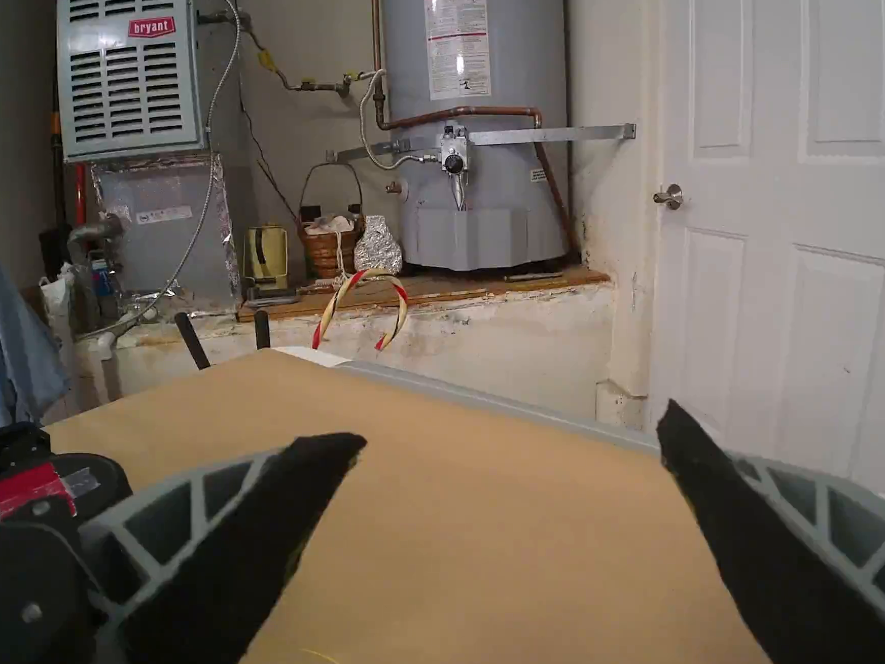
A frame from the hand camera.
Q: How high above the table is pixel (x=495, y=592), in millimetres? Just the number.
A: 0
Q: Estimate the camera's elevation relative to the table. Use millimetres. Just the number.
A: 190
